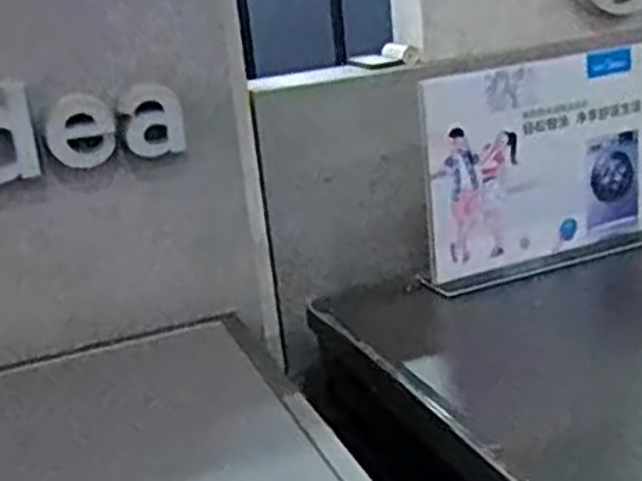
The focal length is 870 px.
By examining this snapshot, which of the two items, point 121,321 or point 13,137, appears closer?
point 13,137

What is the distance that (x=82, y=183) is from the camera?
33.70 inches

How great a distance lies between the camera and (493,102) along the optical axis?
2.856 feet

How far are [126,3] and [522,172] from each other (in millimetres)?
438

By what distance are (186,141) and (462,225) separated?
296mm

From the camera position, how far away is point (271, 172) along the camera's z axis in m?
0.956

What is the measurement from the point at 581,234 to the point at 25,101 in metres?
0.596

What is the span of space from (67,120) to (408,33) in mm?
420

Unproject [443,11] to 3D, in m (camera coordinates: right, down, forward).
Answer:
(0.139, -0.261, 0.990)

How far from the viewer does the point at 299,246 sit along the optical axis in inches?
38.98

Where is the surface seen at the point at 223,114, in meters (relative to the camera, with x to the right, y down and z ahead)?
(-0.100, -0.130, 0.888)

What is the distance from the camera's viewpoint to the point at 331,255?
1.004 m

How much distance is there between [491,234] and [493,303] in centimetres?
7.3

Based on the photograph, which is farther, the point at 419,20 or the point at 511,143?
the point at 419,20

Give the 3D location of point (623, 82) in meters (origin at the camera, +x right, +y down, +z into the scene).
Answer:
(0.323, -0.169, 0.933)

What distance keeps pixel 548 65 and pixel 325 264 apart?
12.93 inches

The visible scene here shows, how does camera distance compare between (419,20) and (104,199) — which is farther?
(419,20)

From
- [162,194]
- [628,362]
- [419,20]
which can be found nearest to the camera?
[162,194]

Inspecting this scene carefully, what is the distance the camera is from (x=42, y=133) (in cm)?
81.7

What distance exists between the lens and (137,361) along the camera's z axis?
0.835 m

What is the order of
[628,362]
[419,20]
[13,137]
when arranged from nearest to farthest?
[13,137], [419,20], [628,362]

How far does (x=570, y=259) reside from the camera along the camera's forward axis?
0.966 m

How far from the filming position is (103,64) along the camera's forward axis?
2.732 ft
